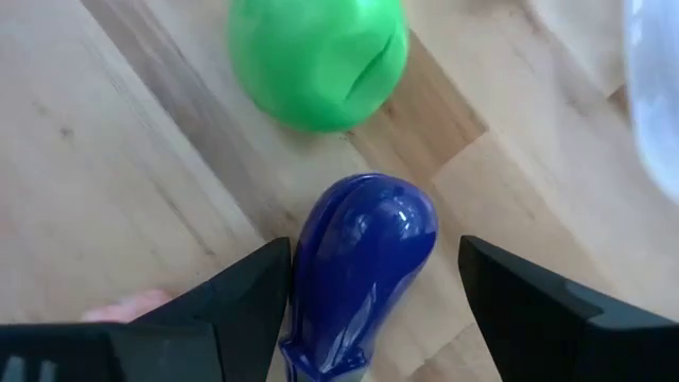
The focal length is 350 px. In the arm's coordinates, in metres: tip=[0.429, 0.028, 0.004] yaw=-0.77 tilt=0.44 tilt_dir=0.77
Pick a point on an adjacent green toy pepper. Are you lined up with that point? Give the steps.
Adjacent green toy pepper: pixel (319, 57)
Spot straight below the gripper: (378, 252)
Offset right in the image ≈ -0.018 m
Offset up in the image ≈ 0.048 m
Image right, in the arm's axes = (cos(yaw), sin(yaw)) = (cos(-0.77), sin(-0.77)) = (0.718, -0.696)
Image up, in the arm's axes = (-sin(yaw), cos(yaw)) = (0.696, 0.718)
Move = offset right × image right + offset up × image up = -0.018 × (0.718, -0.696) + 0.048 × (0.696, 0.718) = (0.020, 0.047) m
New position = tip + move = (0.429, 0.028) + (0.020, 0.047) = (0.449, 0.075) m
Distance to move = √(0.020² + 0.047²) = 0.051 m
Lined up (within 0.02 m)? 0.051 ≥ 0.02, so no
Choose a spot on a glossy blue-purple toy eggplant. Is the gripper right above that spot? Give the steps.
Glossy blue-purple toy eggplant: pixel (361, 260)
Spot straight below the gripper: (378, 252)
Offset right in the image ≈ -0.006 m
Offset up in the image ≈ -0.001 m
Image right, in the arm's axes = (cos(yaw), sin(yaw)) = (cos(-0.77), sin(-0.77)) = (0.718, -0.696)
Image up, in the arm's axes = (-sin(yaw), cos(yaw)) = (0.696, 0.718)
Move = offset right × image right + offset up × image up = -0.006 × (0.718, -0.696) + (-0.001) × (0.696, 0.718) = (-0.005, 0.003) m
New position = tip + move = (0.429, 0.028) + (-0.005, 0.003) = (0.424, 0.031) m
Distance to move = √((-0.005)² + 0.003²) = 0.006 m
Lined up (within 0.02 m)? 0.006 < 0.02, so yes
